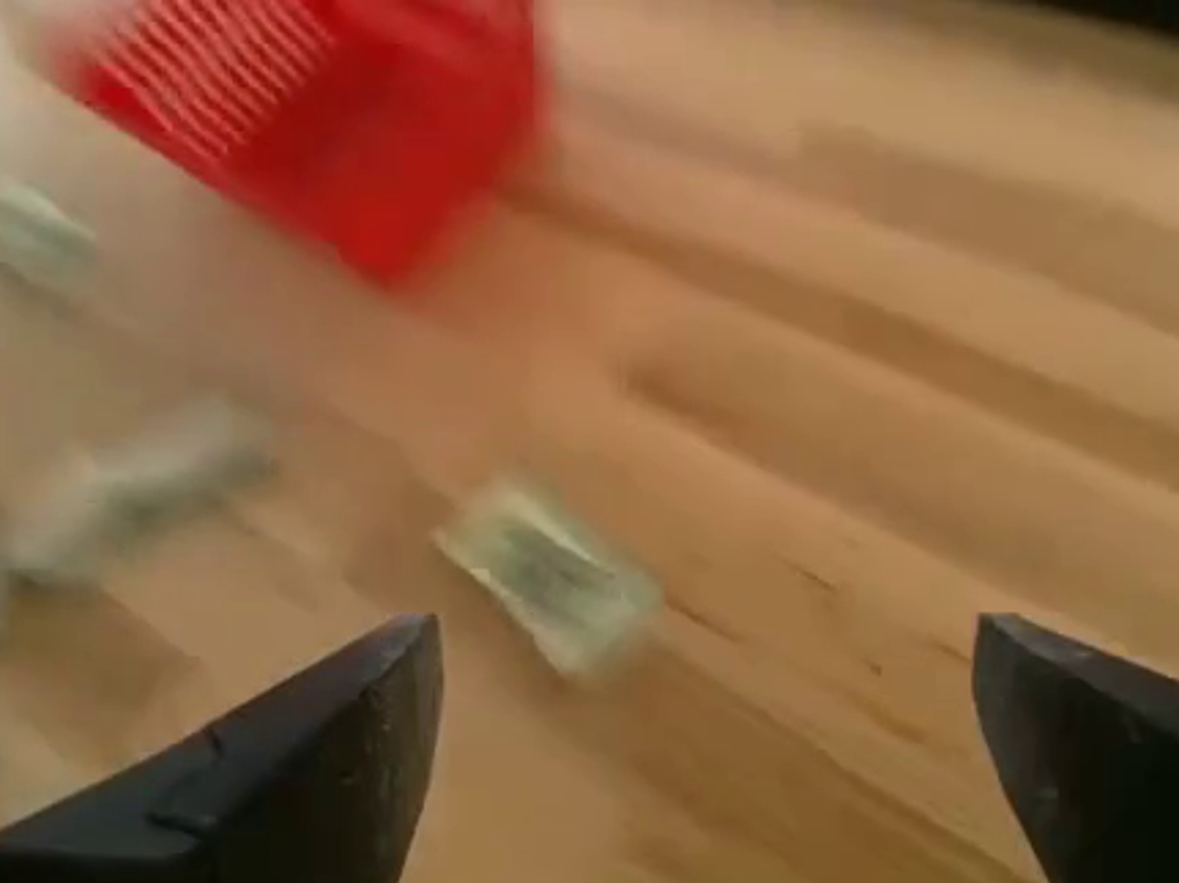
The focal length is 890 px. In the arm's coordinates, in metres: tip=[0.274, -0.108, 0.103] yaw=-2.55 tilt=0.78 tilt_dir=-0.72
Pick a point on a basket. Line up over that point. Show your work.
Basket: pixel (313, 102)
Going straight down, the gripper lands at: (797, 753)
Gap right in the image ≈ -0.165 m
Gap up in the image ≈ 0.242 m
Image right, in the arm's axes = (cos(yaw), sin(yaw)) = (cos(-2.55), sin(-2.55)) = (-0.830, -0.558)
Image up, in the arm's axes = (-sin(yaw), cos(yaw)) = (0.558, -0.830)
Move = gap right · image right + gap up · image up = -0.165 · (-0.830, -0.558) + 0.242 · (0.558, -0.830) = (0.272, -0.109) m
Target = tip + move = (0.274, -0.108) + (0.272, -0.109) = (0.546, -0.217) m
Length of the move = √(0.272² + (-0.109)²) = 0.293 m
Lined up to begin with (within 0.02 m)? 0.293 ≥ 0.02, so no
